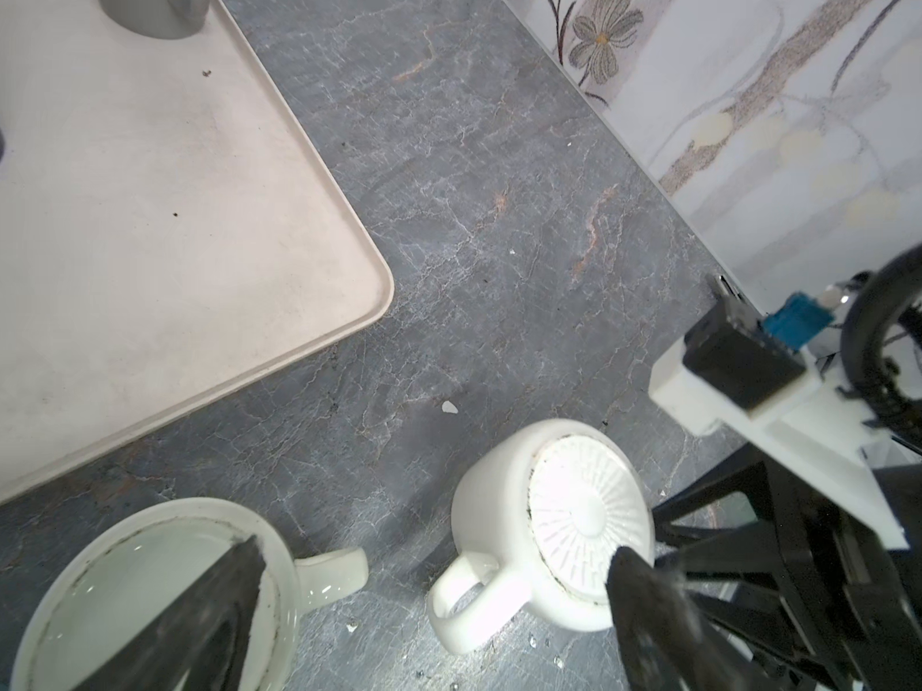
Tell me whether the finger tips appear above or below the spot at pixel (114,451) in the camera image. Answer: below
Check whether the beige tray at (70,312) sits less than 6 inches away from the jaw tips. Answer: no
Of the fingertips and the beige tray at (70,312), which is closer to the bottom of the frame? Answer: the fingertips
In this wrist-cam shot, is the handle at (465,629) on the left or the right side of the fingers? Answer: right
